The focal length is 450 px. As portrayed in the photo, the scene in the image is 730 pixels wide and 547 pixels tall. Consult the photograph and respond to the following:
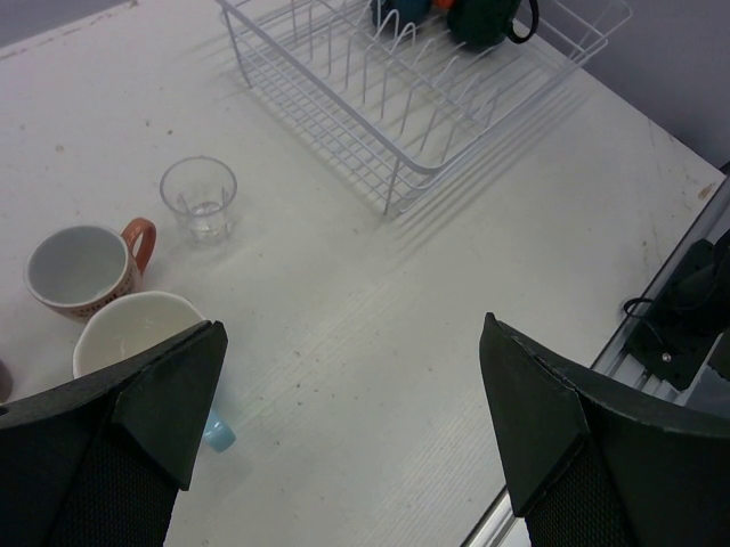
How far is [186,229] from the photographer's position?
43.4cm

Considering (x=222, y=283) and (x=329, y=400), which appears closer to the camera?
(x=329, y=400)

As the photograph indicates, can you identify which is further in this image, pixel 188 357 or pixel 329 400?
pixel 329 400

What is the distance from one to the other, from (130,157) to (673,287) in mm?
602

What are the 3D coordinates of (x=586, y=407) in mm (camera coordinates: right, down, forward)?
(41, 25, 84)

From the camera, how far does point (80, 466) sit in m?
0.08

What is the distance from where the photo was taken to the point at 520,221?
1.694 ft

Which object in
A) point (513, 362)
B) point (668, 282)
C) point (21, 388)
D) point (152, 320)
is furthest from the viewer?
point (668, 282)

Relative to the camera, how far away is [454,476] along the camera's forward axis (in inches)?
15.14

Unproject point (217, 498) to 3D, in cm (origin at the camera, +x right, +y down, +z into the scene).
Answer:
(-12.2, 17.5, 34.8)

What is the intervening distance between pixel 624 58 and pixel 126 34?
68.8 centimetres

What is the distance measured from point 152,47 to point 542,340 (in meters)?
0.56

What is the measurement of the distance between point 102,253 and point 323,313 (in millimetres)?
191

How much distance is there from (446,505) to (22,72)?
0.62m

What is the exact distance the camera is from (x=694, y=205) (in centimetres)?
57.8

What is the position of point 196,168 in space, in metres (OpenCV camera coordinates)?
(-0.157, -0.098, 0.397)

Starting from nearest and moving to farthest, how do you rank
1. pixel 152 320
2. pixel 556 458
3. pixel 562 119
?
pixel 556 458 < pixel 152 320 < pixel 562 119

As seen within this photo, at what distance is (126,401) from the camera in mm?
90

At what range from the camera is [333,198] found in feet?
1.59

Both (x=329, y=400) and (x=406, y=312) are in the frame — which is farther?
(x=406, y=312)

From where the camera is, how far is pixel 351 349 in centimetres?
41.7

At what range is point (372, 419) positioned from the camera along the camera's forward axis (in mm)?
393

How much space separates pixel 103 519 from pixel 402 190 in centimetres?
45.2
